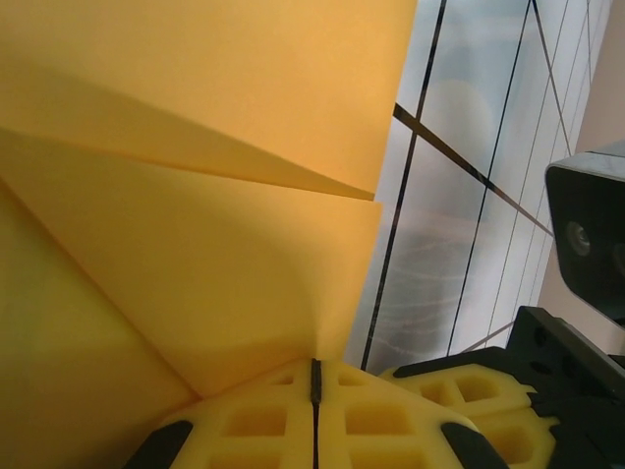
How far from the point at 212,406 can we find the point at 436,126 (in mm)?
116

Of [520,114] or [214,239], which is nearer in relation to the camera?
[214,239]

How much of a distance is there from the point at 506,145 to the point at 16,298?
0.778 ft

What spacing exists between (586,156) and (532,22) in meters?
0.154

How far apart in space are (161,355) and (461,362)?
95mm

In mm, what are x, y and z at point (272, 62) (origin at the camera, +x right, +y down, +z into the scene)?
(-7, -32, 72)

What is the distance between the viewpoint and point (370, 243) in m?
0.116

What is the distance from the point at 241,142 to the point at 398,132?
0.063m

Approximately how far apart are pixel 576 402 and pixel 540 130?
25.5cm

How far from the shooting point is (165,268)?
0.061 m

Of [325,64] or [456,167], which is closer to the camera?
[325,64]

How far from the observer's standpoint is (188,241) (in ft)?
0.207

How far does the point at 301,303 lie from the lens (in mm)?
91

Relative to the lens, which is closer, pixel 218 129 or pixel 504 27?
pixel 218 129

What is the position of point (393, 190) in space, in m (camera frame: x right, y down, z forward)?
(0.025, -0.014, 0.121)

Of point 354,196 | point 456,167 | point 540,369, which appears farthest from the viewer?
point 456,167

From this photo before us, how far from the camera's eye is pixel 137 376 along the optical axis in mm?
61

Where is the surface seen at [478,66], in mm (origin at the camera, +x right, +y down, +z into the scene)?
(68, -69, 160)

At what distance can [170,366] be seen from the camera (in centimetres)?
6.6

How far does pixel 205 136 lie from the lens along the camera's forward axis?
63mm

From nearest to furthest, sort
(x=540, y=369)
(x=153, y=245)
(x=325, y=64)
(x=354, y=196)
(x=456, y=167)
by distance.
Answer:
(x=153, y=245)
(x=325, y=64)
(x=354, y=196)
(x=540, y=369)
(x=456, y=167)

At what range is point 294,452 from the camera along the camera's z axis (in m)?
0.055

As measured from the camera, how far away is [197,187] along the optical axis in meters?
0.063
